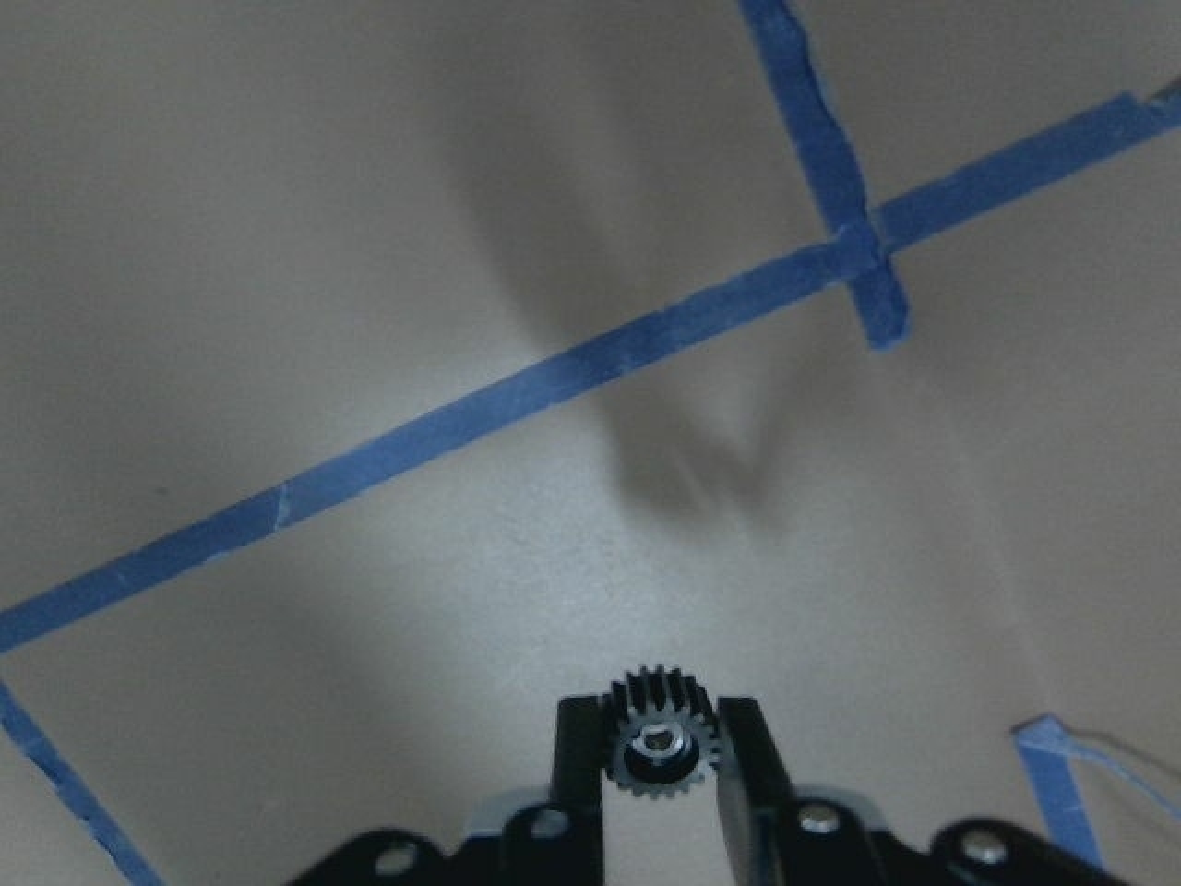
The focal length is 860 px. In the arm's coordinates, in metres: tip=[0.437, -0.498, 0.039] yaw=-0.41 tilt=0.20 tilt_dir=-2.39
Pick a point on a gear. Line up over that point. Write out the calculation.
Gear: pixel (661, 728)
Where the gripper would land: (657, 752)
Offset right in the image ≈ 0.001 m
Offset up in the image ≈ 0.005 m
Image right, in the arm's axes = (cos(yaw), sin(yaw)) = (cos(-0.41), sin(-0.41)) = (0.917, -0.399)
Image up, in the arm's axes = (-sin(yaw), cos(yaw)) = (0.399, 0.917)
Move = offset right × image right + offset up × image up = 0.001 × (0.917, -0.399) + 0.005 × (0.399, 0.917) = (0.003, 0.004) m
New position = tip + move = (0.437, -0.498) + (0.003, 0.004) = (0.440, -0.494) m
Length of the move = √(0.003² + 0.004²) = 0.005 m
Lined up already (within 0.02 m)? 0.005 < 0.02, so yes
